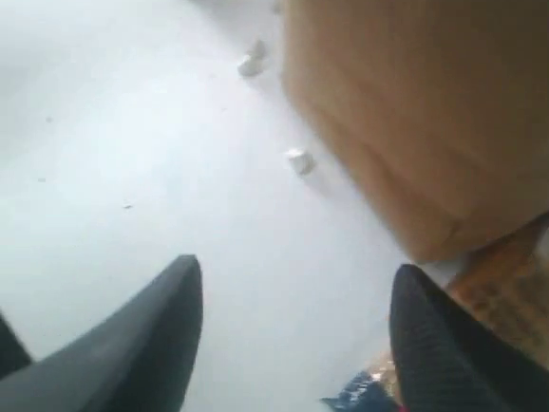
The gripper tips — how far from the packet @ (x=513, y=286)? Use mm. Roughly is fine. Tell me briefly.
It measures 288 millimeters.
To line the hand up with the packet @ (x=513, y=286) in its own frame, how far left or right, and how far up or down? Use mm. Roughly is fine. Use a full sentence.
Move the gripper 161 millimeters to the right and 129 millimeters down.
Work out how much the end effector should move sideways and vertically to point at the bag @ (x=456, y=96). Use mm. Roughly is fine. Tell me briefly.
You'd go 78 millimeters to the right and 28 millimeters up.
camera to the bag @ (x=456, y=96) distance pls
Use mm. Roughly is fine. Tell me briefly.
About 232 millimeters from the camera.
